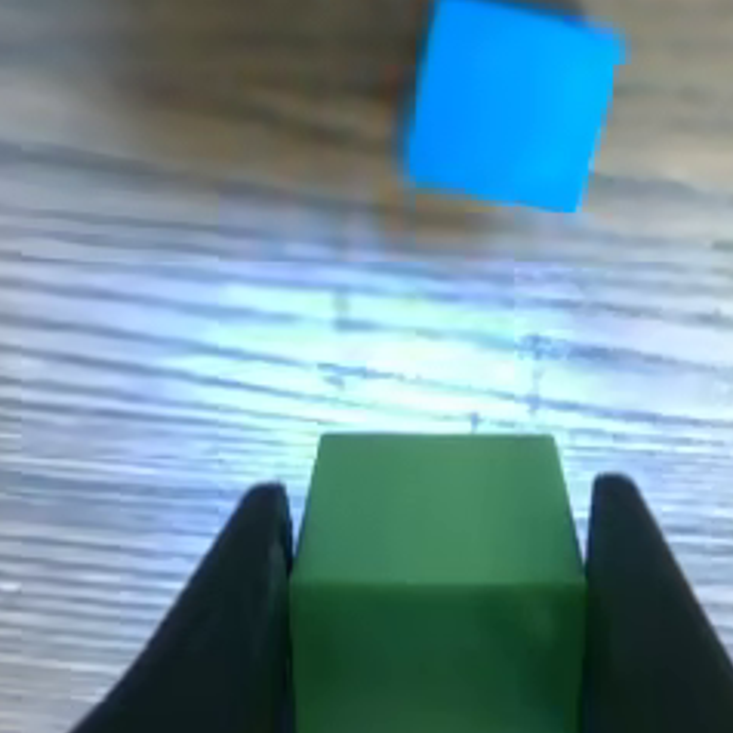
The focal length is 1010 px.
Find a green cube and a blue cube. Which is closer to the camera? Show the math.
Green cube: pixel (438, 565), depth ~ 8.5 cm
Blue cube: pixel (512, 100), depth ~ 14.0 cm
Depths: 8.5 < 14.0
Closer to the camera: green cube
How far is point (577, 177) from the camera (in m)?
0.14
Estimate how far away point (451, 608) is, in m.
0.08
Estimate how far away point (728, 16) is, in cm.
16.3
